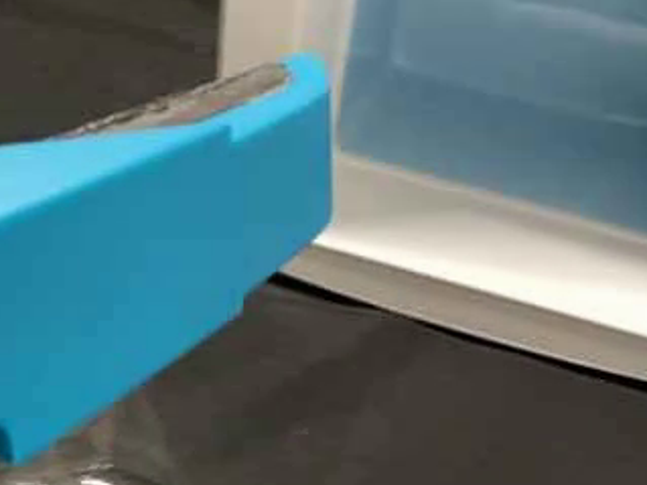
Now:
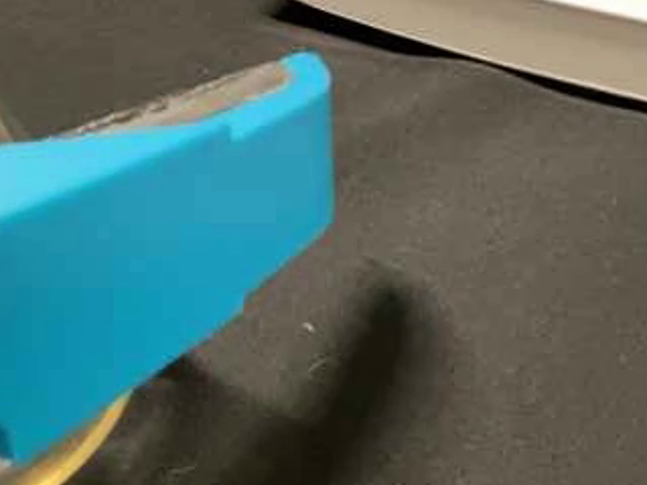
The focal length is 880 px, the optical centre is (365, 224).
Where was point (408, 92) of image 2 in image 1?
[346, 333]
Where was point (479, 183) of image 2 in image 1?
[399, 402]
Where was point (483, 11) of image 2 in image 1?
[396, 280]
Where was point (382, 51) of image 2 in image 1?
[324, 301]
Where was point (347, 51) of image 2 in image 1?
[300, 301]
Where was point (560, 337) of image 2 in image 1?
out of view
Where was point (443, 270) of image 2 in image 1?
[381, 465]
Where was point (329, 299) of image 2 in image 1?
out of view
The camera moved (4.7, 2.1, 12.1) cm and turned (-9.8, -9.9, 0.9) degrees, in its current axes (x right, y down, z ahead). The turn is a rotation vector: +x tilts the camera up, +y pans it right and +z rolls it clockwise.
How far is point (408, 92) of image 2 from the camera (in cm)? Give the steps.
In image 1: (346, 333)
Lens distortion: small
With the camera's turn undone = (346, 333) rotated by (9.8, 9.9, -0.9) degrees = (500, 181)
Shift in x = 500 - 408 = 92 px
Pixels from centre = 500 - 365 = 135 px
Depth = (focal length * move right - pixels from centre * move ahead) / shift = (880 * 4.7 - 135 * 12.1) / 92 = (4136 - 1633.5) / 92 = 2502.5 / 92 = 27.2 cm
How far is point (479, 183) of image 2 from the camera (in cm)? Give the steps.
In image 1: (399, 402)
Lens distortion: small
With the camera's turn undone = (399, 402) rotated by (9.8, 9.9, -0.9) degrees = (554, 249)
Shift in x = 554 - 479 = 75 px
Pixels from centre = 554 - 365 = 189 px
Depth = (focal length * move right - pixels from centre * move ahead) / shift = (880 * 4.7 - 189 * 12.1) / 75 = (4136 - 2286.9) / 75 = 1849.1 / 75 = 24.7 cm
